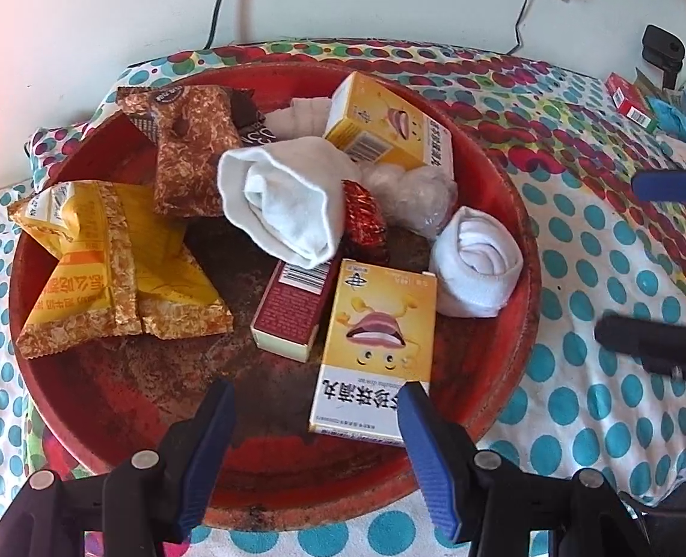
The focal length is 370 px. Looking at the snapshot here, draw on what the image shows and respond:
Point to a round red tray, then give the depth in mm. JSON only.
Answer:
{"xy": [514, 211], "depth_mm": 214}

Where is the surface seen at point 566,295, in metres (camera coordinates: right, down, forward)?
(0.160, 0.011, 0.229)

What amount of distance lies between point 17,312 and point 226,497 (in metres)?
0.151

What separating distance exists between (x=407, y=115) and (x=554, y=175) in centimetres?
16.0

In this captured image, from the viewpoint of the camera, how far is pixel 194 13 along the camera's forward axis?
0.317 m

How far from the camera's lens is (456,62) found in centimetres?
38.0

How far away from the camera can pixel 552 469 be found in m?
0.171

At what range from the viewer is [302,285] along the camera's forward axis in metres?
0.181

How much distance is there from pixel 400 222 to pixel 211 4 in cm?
34.5

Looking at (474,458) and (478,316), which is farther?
(478,316)

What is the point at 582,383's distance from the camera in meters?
0.198

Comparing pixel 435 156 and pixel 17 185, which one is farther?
pixel 17 185

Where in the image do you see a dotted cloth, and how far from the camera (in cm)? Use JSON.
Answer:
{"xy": [593, 247], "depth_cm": 25.7}

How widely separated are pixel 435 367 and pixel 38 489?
188mm

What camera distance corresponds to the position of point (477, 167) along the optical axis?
0.800 feet

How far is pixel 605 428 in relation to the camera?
183 millimetres

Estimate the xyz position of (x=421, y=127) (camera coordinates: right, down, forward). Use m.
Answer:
(0.054, -0.102, 0.233)

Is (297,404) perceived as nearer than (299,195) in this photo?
No

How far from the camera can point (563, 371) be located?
201 mm
